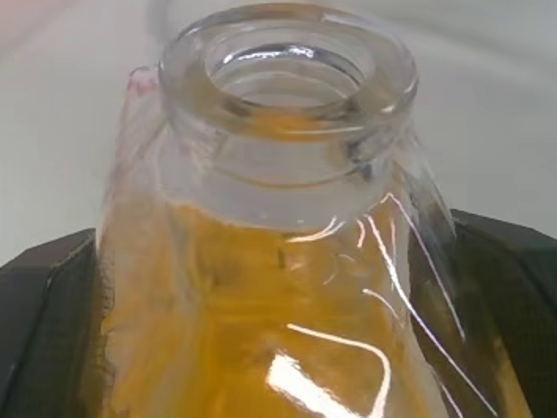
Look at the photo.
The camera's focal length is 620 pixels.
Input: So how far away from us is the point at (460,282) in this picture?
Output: approximately 8.5 cm
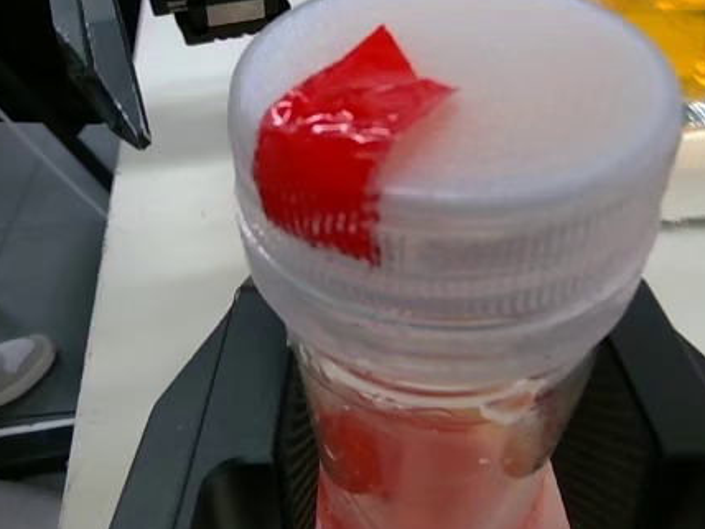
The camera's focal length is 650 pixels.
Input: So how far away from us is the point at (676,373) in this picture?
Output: approximately 6.4 cm
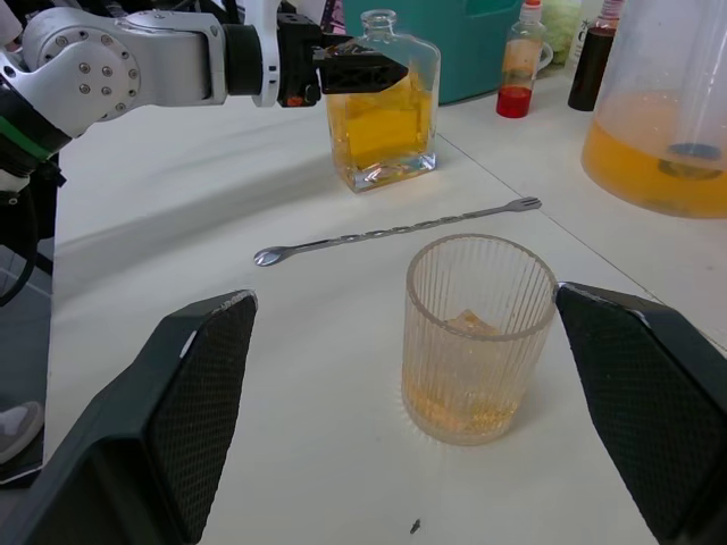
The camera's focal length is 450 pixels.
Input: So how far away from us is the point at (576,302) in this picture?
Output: approximately 9.5 cm
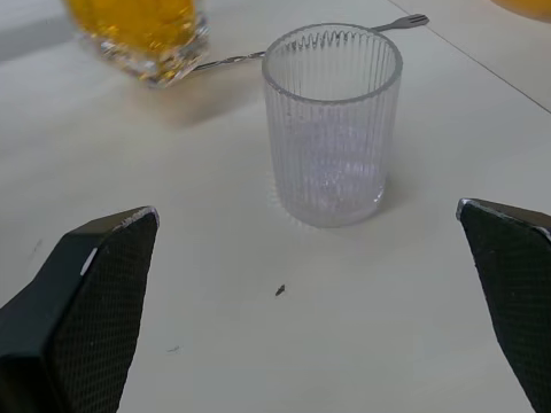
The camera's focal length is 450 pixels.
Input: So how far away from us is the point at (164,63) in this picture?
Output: approximately 30.3 cm
